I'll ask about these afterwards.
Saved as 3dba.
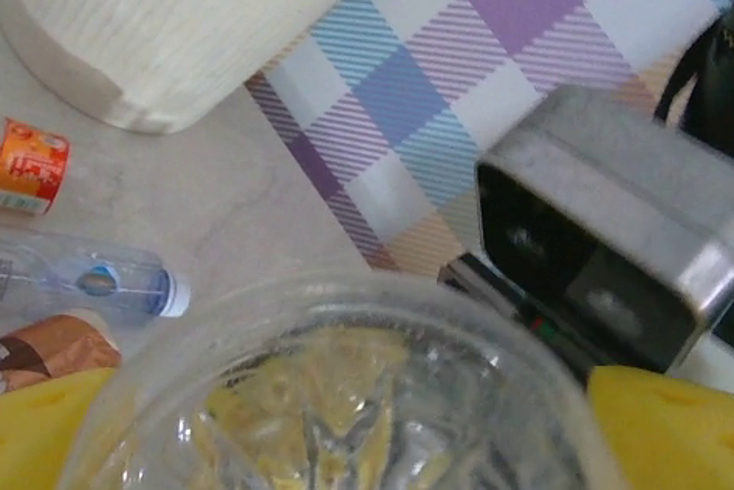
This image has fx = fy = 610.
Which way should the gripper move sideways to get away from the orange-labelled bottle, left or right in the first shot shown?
Right
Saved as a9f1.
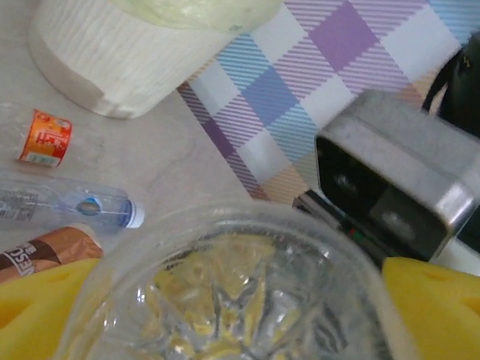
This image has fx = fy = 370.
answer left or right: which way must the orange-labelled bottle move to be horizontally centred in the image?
Right
